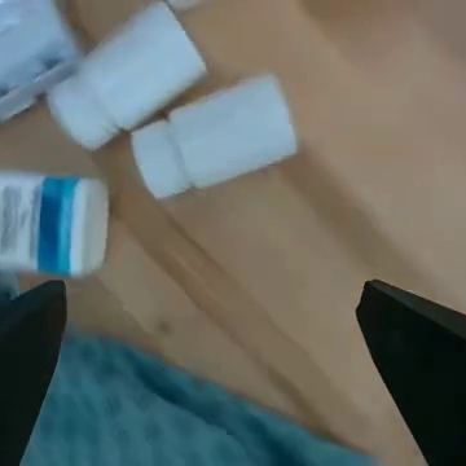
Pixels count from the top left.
Input: In this picture, the blue-labelled bottle is left of the gripper or right?
Output: left
